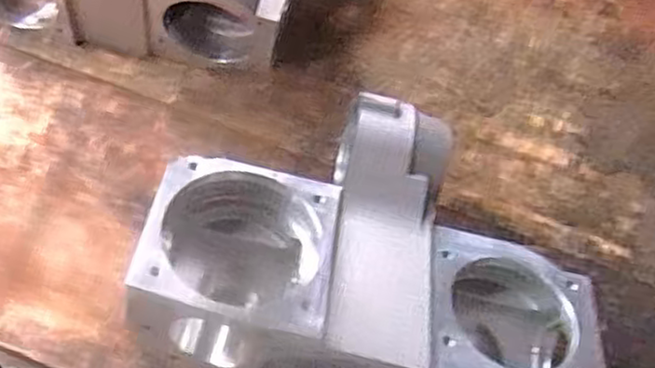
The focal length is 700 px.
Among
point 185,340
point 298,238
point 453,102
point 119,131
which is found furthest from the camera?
point 453,102

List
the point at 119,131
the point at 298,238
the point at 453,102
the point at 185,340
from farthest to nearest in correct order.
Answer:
the point at 453,102
the point at 119,131
the point at 298,238
the point at 185,340

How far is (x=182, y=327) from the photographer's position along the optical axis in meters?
0.682

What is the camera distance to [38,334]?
0.772 m

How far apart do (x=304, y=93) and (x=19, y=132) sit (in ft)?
1.247

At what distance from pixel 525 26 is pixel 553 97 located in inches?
4.46

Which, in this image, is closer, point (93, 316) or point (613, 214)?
point (93, 316)

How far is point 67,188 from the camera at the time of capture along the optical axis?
2.797 ft

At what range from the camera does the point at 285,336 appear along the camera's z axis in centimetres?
66.2

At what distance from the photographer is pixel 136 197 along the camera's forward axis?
86.6 centimetres

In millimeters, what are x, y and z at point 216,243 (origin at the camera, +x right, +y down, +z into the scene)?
(-127, 67, 794)

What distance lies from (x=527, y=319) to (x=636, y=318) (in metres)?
0.191

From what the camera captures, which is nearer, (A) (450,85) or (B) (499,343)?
(B) (499,343)

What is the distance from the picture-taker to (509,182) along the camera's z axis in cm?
96.3

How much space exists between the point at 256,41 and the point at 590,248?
49.6cm

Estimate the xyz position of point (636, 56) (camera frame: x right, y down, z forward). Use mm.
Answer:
(430, -184, 1059)

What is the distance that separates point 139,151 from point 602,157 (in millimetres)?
608

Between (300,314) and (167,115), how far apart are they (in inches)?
14.65

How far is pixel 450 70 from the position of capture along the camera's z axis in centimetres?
101.0

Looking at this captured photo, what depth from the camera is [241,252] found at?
31.40 inches

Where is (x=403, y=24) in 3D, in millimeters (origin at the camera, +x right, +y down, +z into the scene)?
(106, -230, 1022)

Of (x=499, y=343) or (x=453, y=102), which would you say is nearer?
(x=499, y=343)

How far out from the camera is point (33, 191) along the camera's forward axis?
84.3 centimetres
